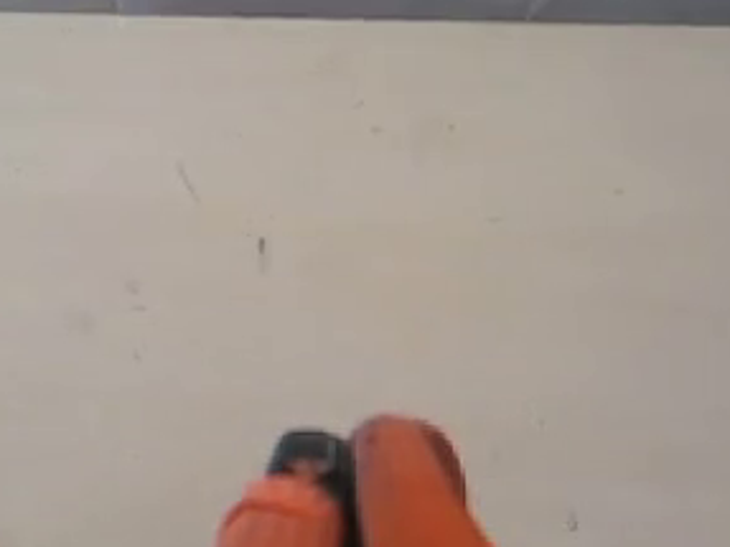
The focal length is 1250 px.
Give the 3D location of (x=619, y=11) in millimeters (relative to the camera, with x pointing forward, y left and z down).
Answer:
(749, -154, -158)

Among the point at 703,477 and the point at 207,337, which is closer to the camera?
the point at 703,477

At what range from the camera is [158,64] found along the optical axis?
2.139 ft

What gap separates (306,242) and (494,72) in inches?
6.32

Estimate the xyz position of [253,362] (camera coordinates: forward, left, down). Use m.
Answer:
(0.503, 0.045, 0.035)

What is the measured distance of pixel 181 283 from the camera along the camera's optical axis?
53.6 cm

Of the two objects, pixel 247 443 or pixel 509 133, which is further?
pixel 509 133

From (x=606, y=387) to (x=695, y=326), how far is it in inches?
2.06

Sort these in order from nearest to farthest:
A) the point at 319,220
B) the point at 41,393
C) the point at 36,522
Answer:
the point at 36,522 < the point at 41,393 < the point at 319,220

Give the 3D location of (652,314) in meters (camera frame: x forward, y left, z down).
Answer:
(0.523, -0.119, 0.017)

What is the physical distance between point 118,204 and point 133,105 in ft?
0.246

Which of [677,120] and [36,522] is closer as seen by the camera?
[36,522]

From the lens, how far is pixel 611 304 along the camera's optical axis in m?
0.528

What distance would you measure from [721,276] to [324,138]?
197mm

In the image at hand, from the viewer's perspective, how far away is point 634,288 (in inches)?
21.01

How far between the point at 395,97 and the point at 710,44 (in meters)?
0.176

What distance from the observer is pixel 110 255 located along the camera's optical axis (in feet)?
1.795

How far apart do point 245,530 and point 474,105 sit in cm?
54.3

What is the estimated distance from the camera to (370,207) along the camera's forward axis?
0.570m

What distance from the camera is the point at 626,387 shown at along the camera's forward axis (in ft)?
1.624

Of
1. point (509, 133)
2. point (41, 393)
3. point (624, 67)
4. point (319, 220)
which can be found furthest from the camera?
point (624, 67)

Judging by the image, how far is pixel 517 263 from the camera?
1.788 feet

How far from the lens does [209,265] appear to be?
54.3cm
